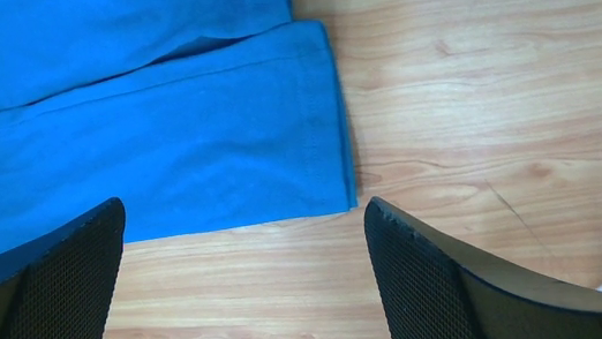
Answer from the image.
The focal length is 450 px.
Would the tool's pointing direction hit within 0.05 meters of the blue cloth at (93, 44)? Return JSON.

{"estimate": false}

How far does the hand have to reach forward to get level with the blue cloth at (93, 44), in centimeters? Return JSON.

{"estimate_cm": 12.9}

